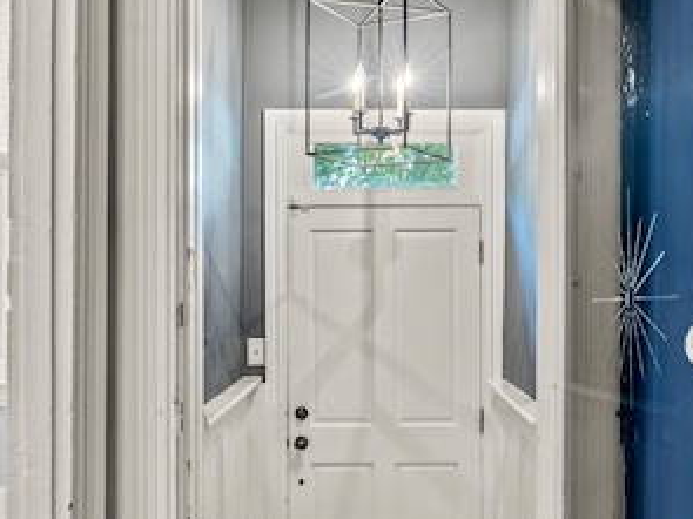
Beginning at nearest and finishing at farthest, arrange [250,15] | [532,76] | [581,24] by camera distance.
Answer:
[581,24]
[532,76]
[250,15]

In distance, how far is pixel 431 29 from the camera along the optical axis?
372 cm

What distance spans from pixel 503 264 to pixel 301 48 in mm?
1220

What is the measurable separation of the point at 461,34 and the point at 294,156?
2.80 ft

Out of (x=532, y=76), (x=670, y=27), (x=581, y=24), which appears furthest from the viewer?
(x=532, y=76)

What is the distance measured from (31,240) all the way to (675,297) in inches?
45.0

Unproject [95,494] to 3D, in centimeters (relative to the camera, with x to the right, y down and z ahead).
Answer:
(-49, 46, 177)

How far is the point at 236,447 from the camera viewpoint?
3271 mm

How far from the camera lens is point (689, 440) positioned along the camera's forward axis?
138 centimetres

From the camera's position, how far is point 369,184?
3463 millimetres

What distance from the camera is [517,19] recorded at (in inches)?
133

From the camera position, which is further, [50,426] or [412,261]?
[412,261]

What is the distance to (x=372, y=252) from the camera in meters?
3.72

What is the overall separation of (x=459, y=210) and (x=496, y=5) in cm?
85

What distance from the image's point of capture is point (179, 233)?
1883 millimetres

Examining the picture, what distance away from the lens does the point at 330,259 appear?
3707 millimetres

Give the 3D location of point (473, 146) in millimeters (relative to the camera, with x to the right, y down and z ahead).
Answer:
(527, -466, 3682)

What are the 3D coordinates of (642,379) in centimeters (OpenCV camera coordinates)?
(52, 21, 154)

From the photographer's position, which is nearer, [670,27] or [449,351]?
[670,27]

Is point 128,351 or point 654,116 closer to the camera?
point 654,116

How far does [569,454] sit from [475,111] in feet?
7.11

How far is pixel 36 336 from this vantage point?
1.67 metres

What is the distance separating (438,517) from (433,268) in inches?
41.4
